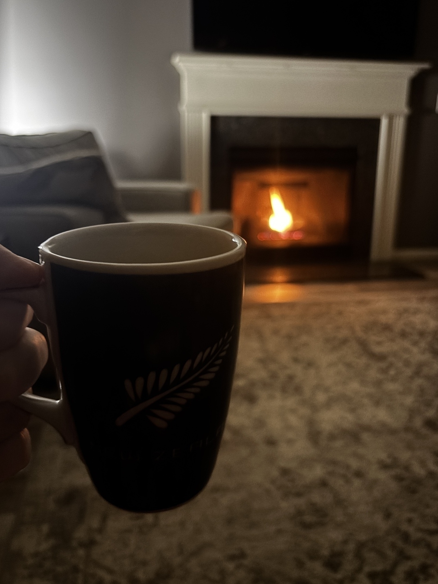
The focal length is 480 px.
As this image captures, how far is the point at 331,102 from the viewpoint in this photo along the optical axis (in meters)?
2.65

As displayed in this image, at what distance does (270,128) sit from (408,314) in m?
1.46

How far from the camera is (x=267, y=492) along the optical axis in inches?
25.6

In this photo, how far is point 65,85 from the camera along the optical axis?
2.55 metres

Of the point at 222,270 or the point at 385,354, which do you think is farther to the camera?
the point at 385,354

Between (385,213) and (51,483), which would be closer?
(51,483)

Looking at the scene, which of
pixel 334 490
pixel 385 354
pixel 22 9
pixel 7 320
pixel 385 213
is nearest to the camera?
pixel 7 320

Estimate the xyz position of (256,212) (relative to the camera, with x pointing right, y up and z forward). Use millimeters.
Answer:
(228, 489, 2929)

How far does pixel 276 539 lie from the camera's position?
1.83ft

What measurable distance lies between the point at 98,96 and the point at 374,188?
5.51 feet

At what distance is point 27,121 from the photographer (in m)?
2.58

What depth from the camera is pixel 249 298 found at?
2.05 m

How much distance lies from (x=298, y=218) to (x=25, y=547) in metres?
2.68

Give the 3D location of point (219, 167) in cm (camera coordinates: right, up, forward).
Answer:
(0, 71, 270)

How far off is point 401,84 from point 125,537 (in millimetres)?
2800

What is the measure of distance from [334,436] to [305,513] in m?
0.25

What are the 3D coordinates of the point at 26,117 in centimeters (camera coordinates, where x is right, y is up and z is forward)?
(-104, 94, 257)

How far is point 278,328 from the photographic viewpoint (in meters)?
1.49

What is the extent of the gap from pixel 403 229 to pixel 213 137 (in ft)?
4.38

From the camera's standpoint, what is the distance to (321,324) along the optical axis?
1.53 metres

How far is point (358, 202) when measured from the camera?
114 inches

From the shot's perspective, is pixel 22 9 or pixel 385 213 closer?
pixel 22 9

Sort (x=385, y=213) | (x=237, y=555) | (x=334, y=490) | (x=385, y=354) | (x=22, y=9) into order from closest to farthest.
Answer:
(x=237, y=555)
(x=334, y=490)
(x=385, y=354)
(x=22, y=9)
(x=385, y=213)
